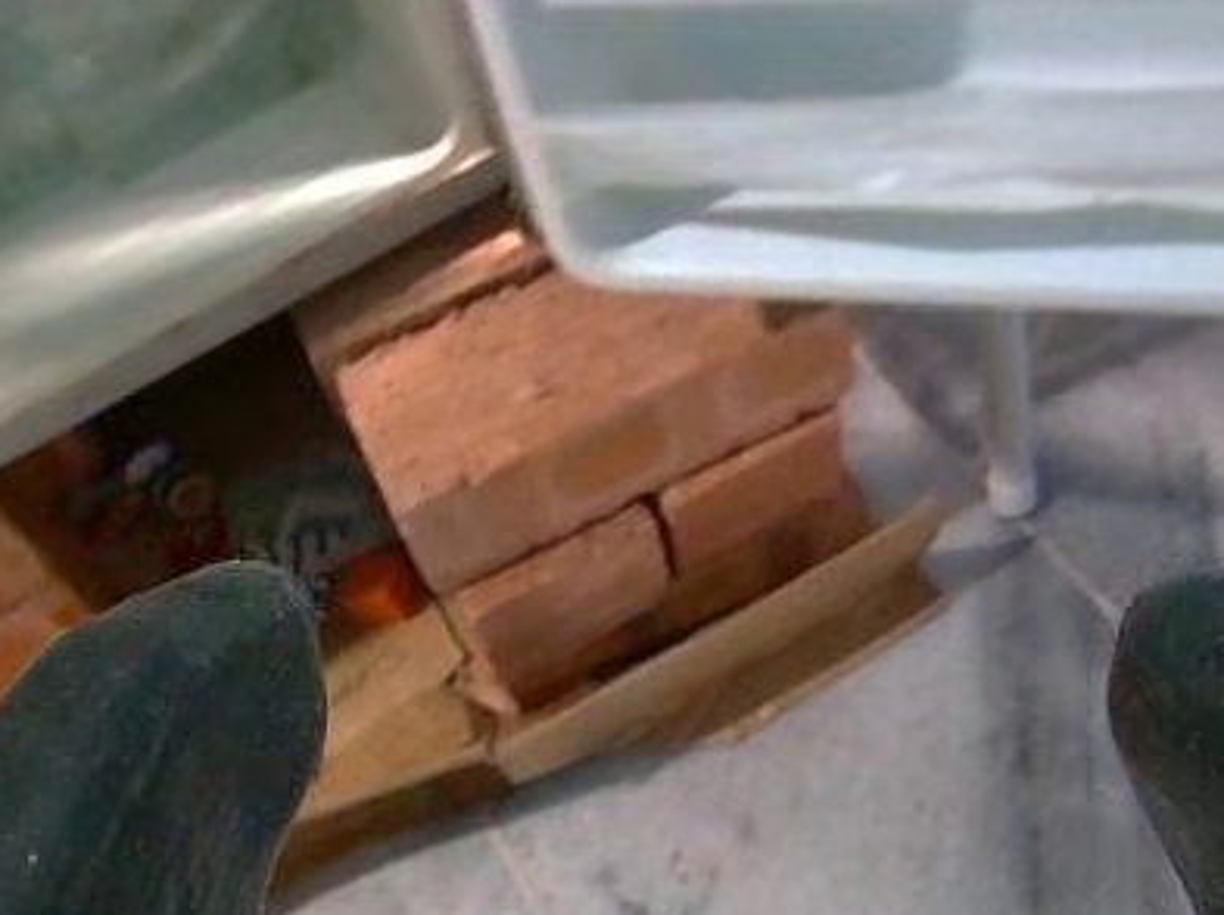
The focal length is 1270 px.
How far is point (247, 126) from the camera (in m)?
0.566
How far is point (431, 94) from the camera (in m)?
0.525
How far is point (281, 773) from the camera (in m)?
0.091
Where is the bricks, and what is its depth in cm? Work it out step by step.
Pixel: (580, 434)
Edges: (545, 276), (650, 492)
Size in pixels = √((650 − 545)² + (492 − 276)²) = 240 px
Real size ≈ 10.6 cm
Depth = focal length × real size ÷ size in pixels = 1270 × 10.6 ÷ 240 = 56.1 cm
